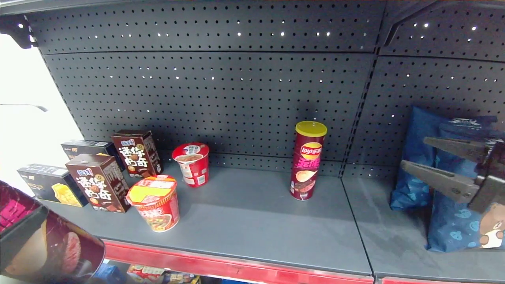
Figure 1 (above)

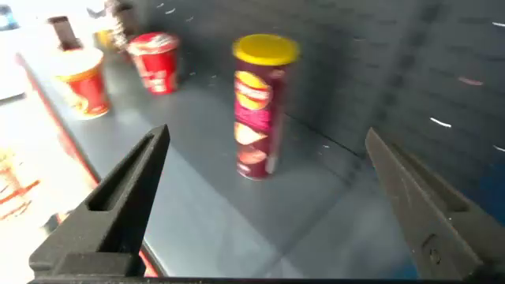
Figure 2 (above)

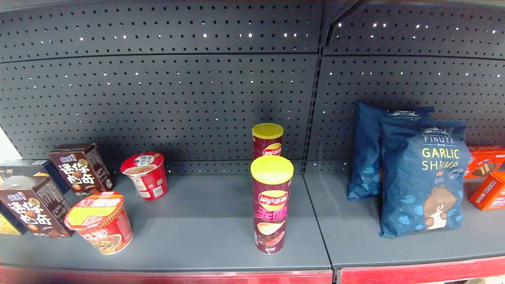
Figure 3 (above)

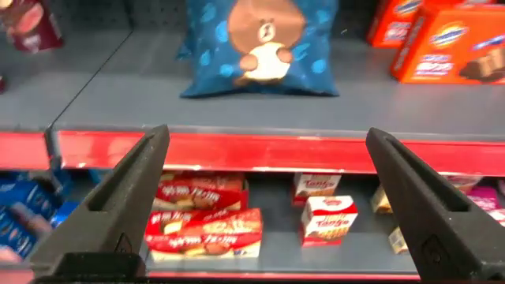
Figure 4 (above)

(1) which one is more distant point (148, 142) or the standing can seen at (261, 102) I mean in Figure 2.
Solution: Farther: the standing can seen at (261, 102)
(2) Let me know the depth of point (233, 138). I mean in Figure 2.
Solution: I'd say 49.9 centimeters.
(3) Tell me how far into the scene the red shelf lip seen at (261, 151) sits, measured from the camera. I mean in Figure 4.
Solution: About 28.9 centimeters from the camera.
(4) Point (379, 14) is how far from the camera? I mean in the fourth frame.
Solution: 45.0 centimeters or so.
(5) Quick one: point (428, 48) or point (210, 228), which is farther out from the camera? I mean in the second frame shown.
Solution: I'd go with point (210, 228).
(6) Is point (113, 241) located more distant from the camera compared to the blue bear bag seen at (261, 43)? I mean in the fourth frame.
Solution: no
